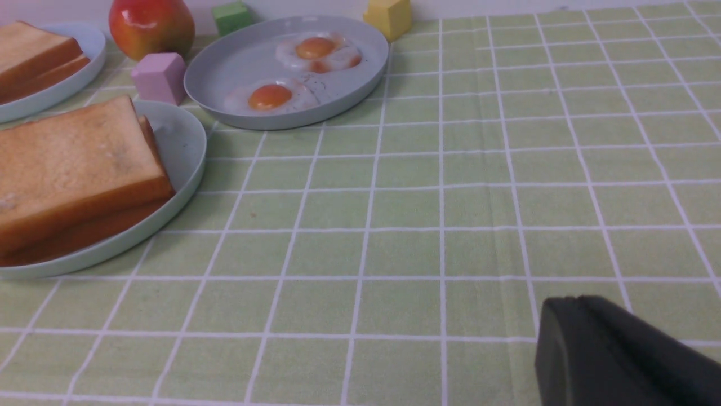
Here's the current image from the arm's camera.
Work out which of the surface at (522,369) and the surface at (677,233) is closer to the camera. The surface at (522,369)
Give an estimate of the distance between the surface at (644,283) and the surface at (677,233). (Unit: centimetres) 4.6 centimeters
For this image, is the camera closer to the surface at (644,283) or not, when compared with the surface at (653,129)? Yes
how far the surface at (658,245) from the surface at (522,369)
(Unit: centimetres) 11.6 centimeters
